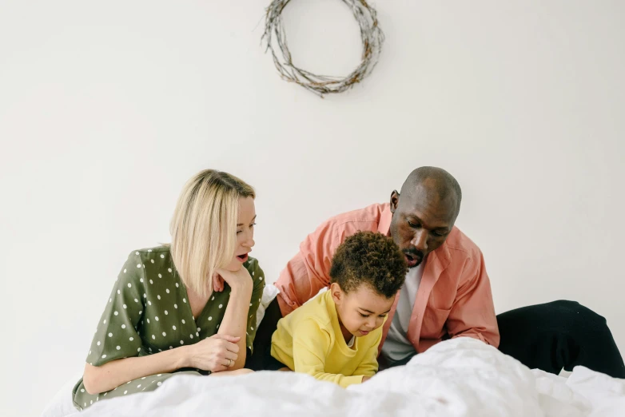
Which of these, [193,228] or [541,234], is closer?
[193,228]

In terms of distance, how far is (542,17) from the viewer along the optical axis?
2.29m

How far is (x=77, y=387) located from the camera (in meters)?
1.48

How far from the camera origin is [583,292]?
2.42 m

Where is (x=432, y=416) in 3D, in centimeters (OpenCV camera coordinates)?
(17, 30, 82)

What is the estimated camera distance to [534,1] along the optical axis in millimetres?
2285

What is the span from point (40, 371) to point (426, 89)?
6.07ft

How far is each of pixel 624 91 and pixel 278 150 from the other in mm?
1443

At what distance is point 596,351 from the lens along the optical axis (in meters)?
1.65

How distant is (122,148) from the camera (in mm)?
2154

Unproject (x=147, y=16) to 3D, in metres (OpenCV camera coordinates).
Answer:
(-0.61, -0.71, 2.12)

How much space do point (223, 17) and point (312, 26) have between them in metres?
0.34

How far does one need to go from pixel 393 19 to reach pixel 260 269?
118 cm

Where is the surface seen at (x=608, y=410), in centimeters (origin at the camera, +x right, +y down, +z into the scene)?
(52, 35, 101)

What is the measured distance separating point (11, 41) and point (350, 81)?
4.09 ft

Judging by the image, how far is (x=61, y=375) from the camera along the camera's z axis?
7.21 ft

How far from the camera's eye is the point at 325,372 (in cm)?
144

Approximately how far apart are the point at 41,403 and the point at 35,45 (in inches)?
52.9

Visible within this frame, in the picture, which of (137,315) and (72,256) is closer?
(137,315)

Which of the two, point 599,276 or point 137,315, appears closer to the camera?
point 137,315

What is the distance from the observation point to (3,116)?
210 cm
